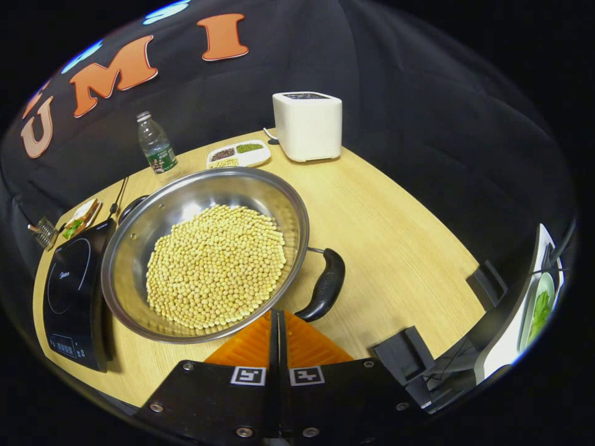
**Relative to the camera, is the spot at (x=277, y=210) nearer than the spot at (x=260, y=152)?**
yes

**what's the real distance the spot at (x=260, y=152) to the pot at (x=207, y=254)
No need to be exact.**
roughly 32 centimetres

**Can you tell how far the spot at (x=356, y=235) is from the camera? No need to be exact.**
roughly 27 centimetres

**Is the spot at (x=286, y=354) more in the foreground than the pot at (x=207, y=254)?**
yes

